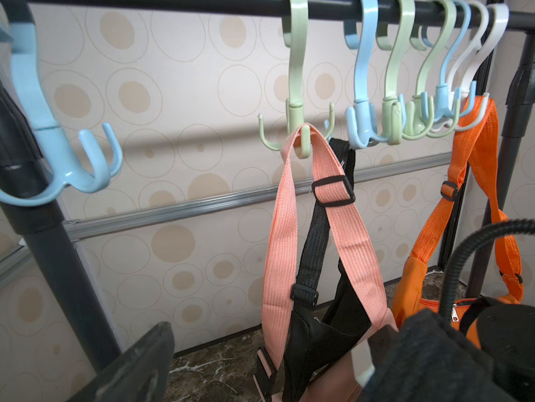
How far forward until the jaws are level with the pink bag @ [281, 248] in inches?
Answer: 6 inches.
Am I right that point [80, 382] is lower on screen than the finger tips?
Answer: Yes.
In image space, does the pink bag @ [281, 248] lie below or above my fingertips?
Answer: Above.
